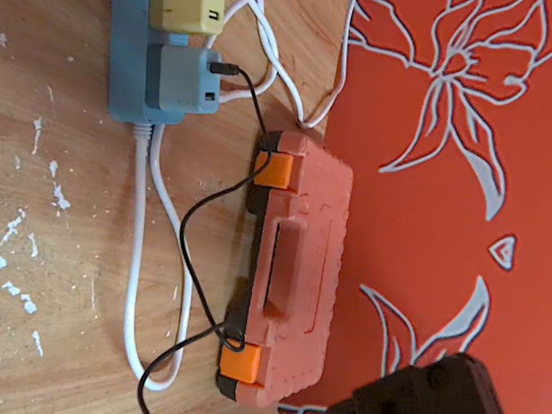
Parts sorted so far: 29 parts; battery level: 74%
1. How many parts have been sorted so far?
29 parts have been sorted so far.
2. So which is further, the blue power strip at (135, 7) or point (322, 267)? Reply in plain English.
The more distant is point (322, 267).
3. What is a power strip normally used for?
It is used to plug several electrical devices into one wall outlet.
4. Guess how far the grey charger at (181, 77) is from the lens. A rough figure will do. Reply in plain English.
The depth is 368 mm.
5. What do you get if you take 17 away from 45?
You get 28.
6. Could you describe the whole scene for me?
A worn wooden surface holds a blue power strip with a yellow adapter and a pale blue one plugged in, along with white and black cables. A salmon-coloured plastic case with a handle and orange latches lies nearby, with the black cable running across it. On the right is a red surface decorated with pale flower outlines, and a dark gripper part shows at the bottom edge.
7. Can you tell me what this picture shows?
It shows a reddish-orange plastic case with orange latches on a wooden surface, next to a blue power strip with adapters and cables and a red surface with a floral pattern.
